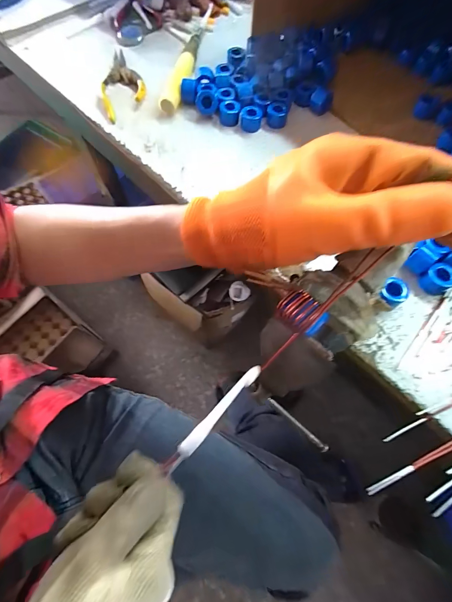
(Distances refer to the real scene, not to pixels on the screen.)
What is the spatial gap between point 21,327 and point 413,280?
102.3cm

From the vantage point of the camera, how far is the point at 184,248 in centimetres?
22.2

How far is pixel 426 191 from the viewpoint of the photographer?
15.3 cm

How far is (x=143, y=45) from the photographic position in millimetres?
486

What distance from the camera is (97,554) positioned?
0.608 ft

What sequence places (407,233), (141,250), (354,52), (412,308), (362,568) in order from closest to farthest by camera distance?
(407,233)
(141,250)
(412,308)
(354,52)
(362,568)

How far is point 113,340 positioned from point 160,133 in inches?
30.93

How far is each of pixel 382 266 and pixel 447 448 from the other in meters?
0.16

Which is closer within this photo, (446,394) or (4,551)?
(446,394)

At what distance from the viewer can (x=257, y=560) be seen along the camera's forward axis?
32.3 centimetres

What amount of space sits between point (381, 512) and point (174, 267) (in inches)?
31.26

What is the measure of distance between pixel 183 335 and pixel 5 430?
2.193ft

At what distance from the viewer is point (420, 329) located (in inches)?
11.15

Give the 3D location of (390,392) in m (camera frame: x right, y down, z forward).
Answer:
(0.146, 0.081, 0.266)

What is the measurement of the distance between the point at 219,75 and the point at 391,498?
89.4 centimetres

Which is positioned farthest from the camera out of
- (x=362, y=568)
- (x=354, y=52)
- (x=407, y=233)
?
(x=362, y=568)

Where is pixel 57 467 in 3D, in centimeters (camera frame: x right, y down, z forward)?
(-19.9, 19.8, 35.4)

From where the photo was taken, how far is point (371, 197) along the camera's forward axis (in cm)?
16.0

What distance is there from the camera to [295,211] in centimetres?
16.6

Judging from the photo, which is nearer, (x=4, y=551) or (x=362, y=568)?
(x=4, y=551)

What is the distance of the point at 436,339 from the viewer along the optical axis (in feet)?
0.91

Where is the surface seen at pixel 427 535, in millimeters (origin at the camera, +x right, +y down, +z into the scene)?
(406, 474, 604)

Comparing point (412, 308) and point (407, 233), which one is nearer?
point (407, 233)
